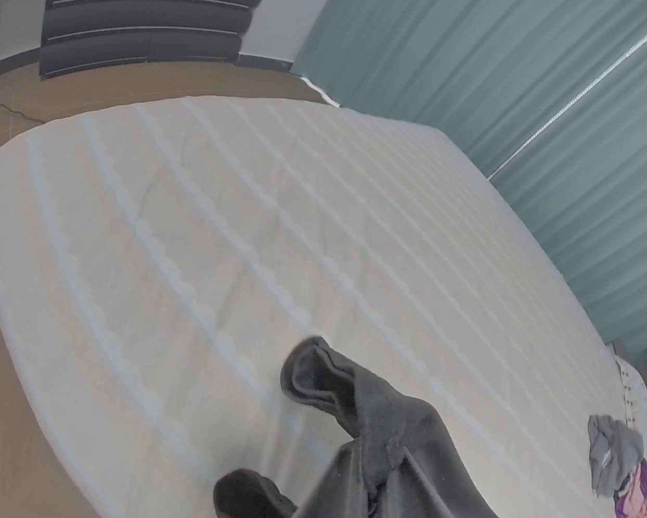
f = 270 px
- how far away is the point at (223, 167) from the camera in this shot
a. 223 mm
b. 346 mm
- b
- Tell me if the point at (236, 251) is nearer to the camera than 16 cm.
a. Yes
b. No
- b
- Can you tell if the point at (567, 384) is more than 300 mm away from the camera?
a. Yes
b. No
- a
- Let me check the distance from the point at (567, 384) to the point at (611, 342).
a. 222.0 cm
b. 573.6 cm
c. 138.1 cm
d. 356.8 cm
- c
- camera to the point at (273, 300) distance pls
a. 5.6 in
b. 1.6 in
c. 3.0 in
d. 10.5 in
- d
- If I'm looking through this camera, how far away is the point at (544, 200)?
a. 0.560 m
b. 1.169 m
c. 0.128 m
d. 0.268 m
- b
